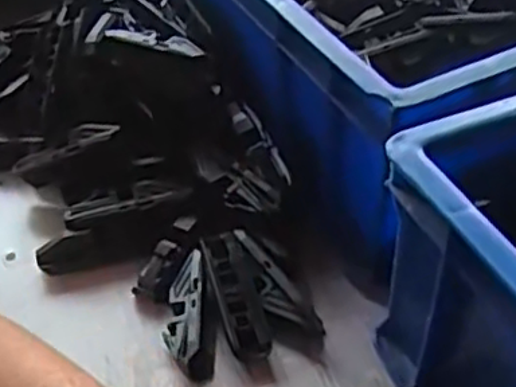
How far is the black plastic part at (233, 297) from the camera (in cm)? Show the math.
Endpoints: (217, 234), (257, 361)
Real span: about 6.9 cm
Span in the image = sqrt((257 - 217)^2 + (361 - 234)^2) = 133 px
Focal length: about 780 px
Depth = focal length * real span / span in the image = 780 * 6.9 / 133 = 40.5 cm
